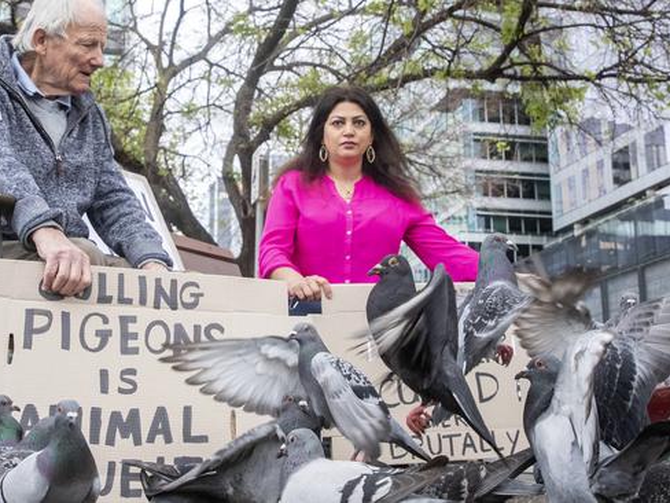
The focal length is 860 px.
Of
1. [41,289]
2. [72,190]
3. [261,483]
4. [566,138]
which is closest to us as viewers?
[261,483]

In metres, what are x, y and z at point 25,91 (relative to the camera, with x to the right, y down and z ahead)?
(-1.13, -0.58, 3.10)

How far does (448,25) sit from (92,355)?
7738 millimetres

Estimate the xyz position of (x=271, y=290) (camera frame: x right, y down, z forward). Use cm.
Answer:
(-22, 14, 302)

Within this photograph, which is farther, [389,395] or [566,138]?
[566,138]

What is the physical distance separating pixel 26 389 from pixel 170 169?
338 inches

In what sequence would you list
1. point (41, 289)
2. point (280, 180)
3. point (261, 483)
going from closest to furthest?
point (261, 483), point (41, 289), point (280, 180)

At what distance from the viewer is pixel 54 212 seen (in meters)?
2.68

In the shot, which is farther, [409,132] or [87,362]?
[409,132]

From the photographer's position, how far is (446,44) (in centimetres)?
938

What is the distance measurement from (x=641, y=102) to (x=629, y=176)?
39315 millimetres

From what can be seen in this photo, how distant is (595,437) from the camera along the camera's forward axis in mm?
1802

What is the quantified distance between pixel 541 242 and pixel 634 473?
57.0 metres

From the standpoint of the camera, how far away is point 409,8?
9157mm

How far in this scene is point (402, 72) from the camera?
27.8ft

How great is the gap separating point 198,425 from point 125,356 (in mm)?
316

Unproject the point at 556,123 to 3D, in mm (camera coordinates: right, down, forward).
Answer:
(2599, -1506, 10195)

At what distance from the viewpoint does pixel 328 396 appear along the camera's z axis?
2049mm

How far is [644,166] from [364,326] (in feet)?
147

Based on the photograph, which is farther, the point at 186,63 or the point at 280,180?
the point at 186,63

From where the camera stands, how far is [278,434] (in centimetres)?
207

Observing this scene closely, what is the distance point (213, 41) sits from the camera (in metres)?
9.88

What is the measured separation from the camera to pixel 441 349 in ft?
6.82
